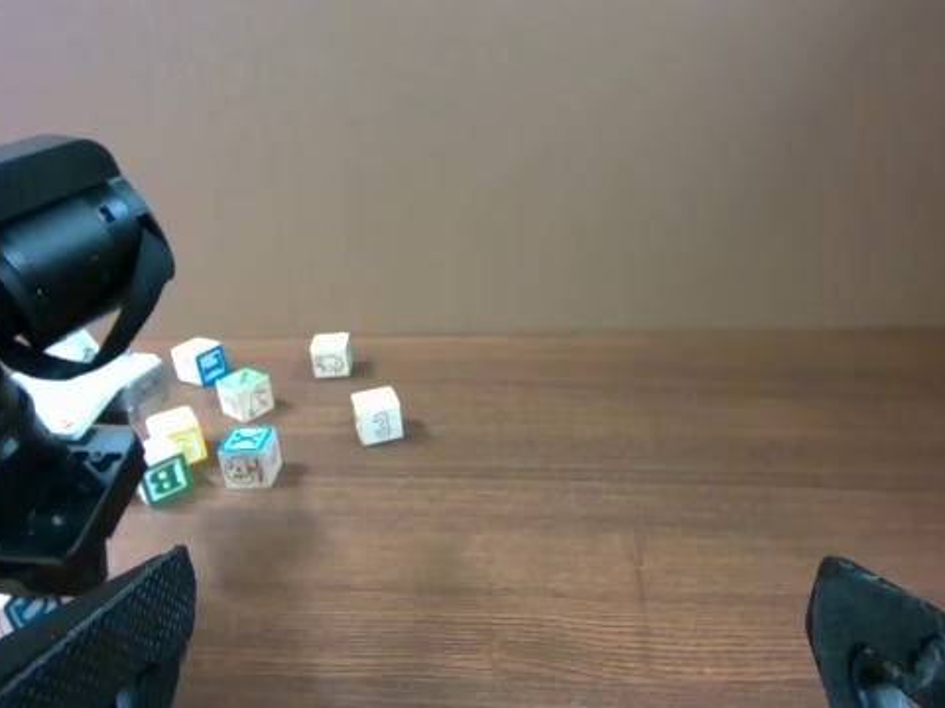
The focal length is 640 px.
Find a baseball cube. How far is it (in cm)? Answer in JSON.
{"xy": [252, 445], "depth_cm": 41.2}
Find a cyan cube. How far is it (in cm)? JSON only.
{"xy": [199, 356], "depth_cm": 54.3}
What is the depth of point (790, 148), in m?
0.56
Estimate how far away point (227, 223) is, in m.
0.60
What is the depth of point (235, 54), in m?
0.54
